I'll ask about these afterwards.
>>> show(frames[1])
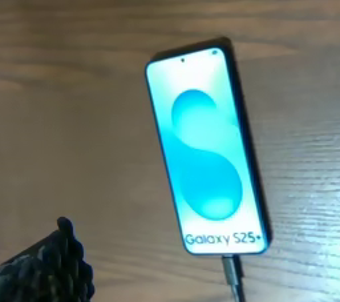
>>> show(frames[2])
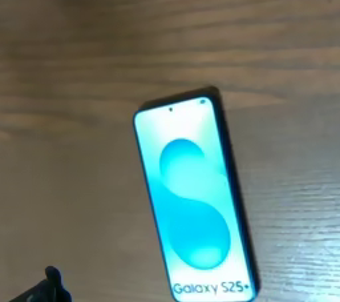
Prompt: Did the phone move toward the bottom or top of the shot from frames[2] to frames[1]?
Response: top

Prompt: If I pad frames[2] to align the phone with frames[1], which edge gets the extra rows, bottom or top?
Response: bottom

